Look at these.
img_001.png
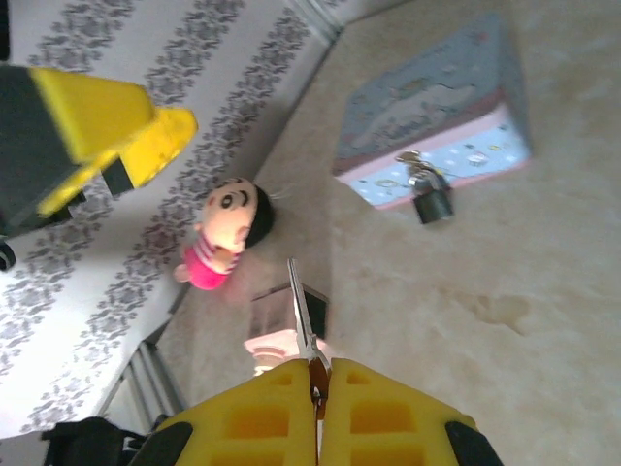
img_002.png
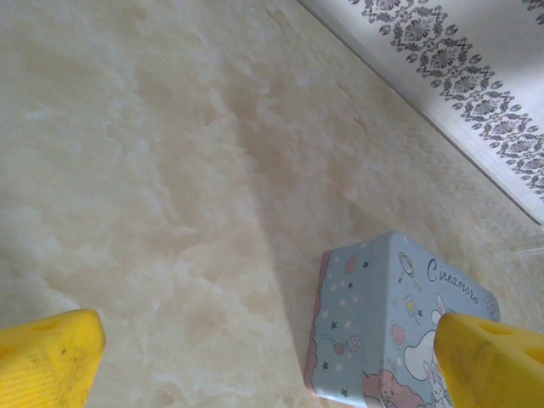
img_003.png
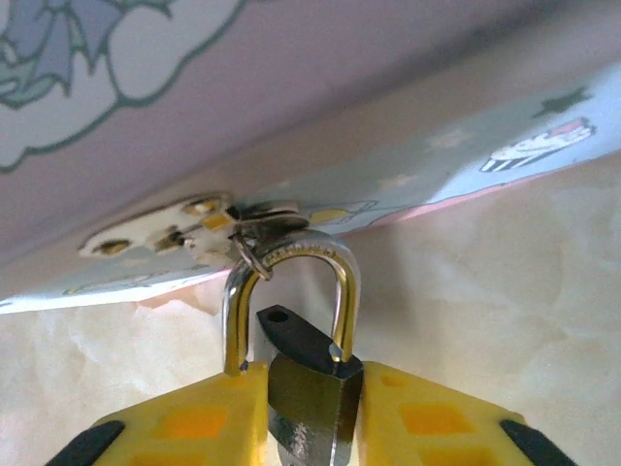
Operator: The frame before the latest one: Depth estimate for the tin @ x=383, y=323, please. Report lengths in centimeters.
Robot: Roughly 22.7 centimetres.
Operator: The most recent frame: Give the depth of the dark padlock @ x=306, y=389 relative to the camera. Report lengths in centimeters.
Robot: It's roughly 8.3 centimetres from the lens.
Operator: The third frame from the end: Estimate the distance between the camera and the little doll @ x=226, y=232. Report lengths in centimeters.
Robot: It's roughly 53.5 centimetres from the lens.
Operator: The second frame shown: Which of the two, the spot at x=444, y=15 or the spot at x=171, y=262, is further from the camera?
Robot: The spot at x=444, y=15, I'd say.
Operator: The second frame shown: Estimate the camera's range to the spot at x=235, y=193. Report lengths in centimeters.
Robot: Looks like 27.7 centimetres.
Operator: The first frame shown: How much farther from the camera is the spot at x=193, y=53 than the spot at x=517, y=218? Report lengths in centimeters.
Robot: The spot at x=193, y=53 sits 35.8 centimetres further back.
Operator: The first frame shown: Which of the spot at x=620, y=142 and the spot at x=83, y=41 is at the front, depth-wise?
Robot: The spot at x=620, y=142 is in front.
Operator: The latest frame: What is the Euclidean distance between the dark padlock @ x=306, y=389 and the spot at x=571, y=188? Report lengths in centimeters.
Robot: 7.4 centimetres or so.
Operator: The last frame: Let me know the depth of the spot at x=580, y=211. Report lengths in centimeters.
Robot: Approximately 8.3 centimetres.
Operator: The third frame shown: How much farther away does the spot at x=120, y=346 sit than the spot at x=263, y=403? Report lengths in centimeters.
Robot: About 5.4 centimetres further away.
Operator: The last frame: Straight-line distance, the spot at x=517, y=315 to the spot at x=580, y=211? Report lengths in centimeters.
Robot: My estimate is 2.7 centimetres.
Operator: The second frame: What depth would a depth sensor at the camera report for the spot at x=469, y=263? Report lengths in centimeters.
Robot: 48.1 centimetres.
